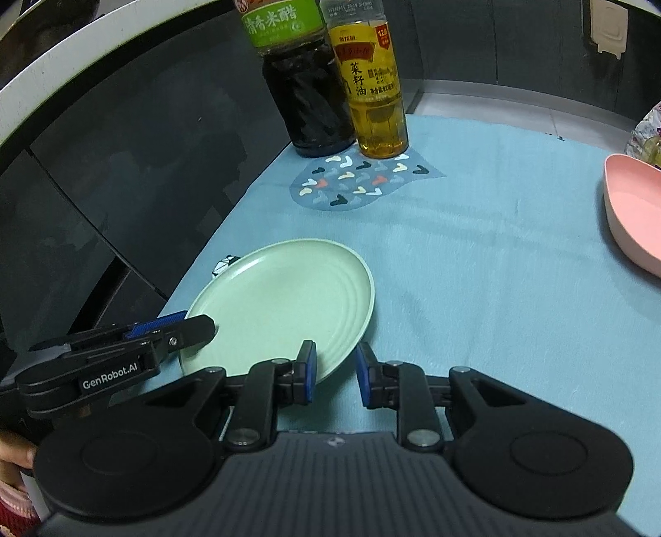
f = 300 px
nearer the camera? pixel [514, 79] or pixel [535, 140]
Tell me briefly. Pixel [535, 140] sits closer.
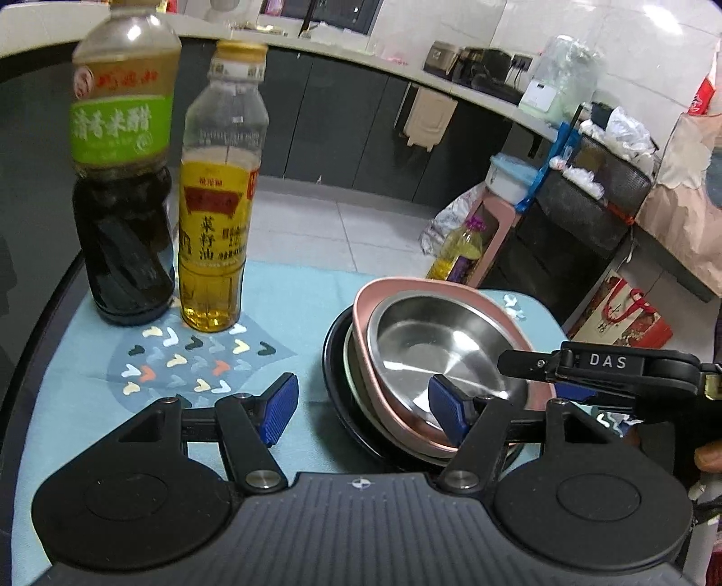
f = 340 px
nearer the camera? pixel [342, 17] or pixel [607, 380]
Tell me briefly. Pixel [607, 380] sits closer.
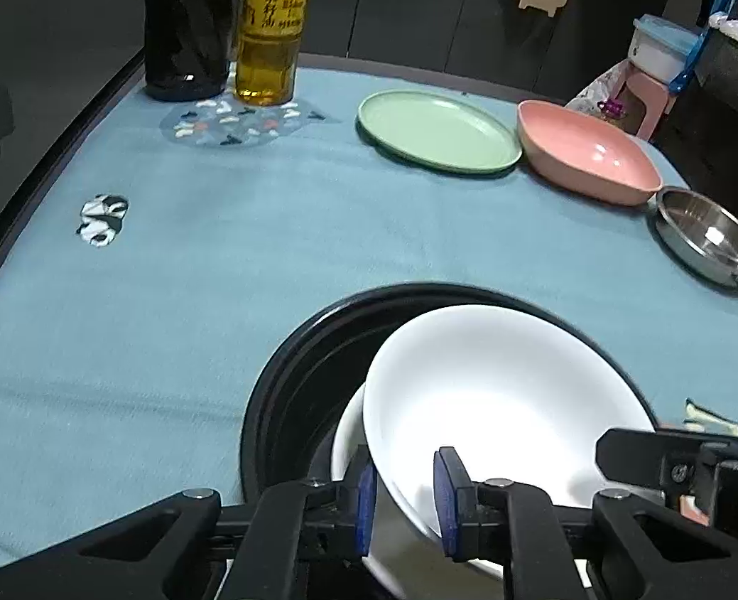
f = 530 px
nearer the camera? pixel [483, 360] or pixel [252, 273]
Tell me briefly. Pixel [483, 360] sits closer.
